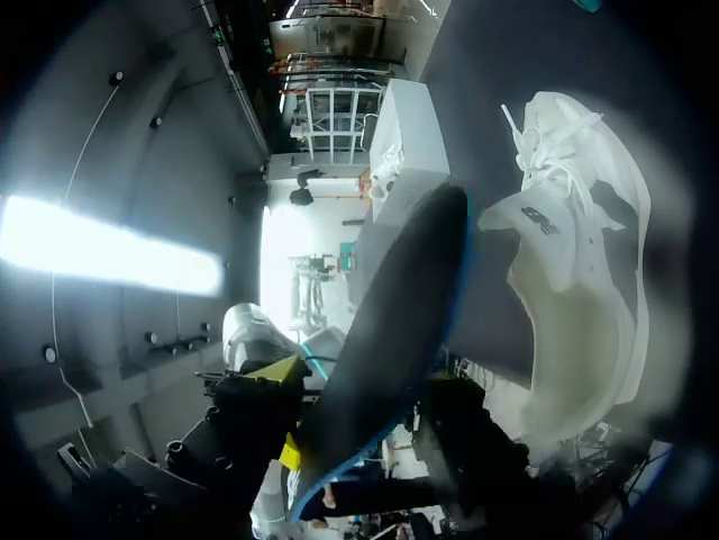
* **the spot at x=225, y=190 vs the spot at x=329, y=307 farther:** the spot at x=329, y=307
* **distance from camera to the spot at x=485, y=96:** 0.25 m
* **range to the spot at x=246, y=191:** 4.58 m
